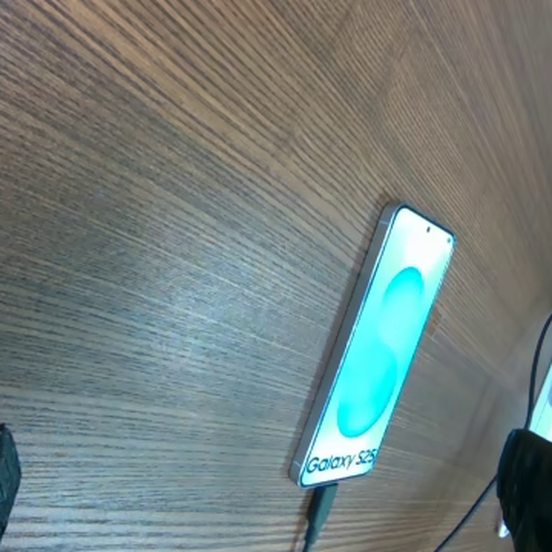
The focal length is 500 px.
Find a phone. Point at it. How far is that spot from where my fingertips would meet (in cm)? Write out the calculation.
Where the fingertips would meet: pixel (260, 453), depth ≈ 9.5 cm
Phone: pixel (410, 253), depth ≈ 24.8 cm
Forward = object depth - fingertip depth = 24.8 - 9.5 = 15.3 cm
Right of the fingertips ≈ 7.3 cm
Down from the fingertips ≈ -4.6 cm
Distance = √(forward² + right² + down²) = √(15.3² + 7.3² + (-4.6)²) = 17.6 cm
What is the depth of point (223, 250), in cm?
17.2
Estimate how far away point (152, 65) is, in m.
0.135
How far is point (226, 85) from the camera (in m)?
0.153
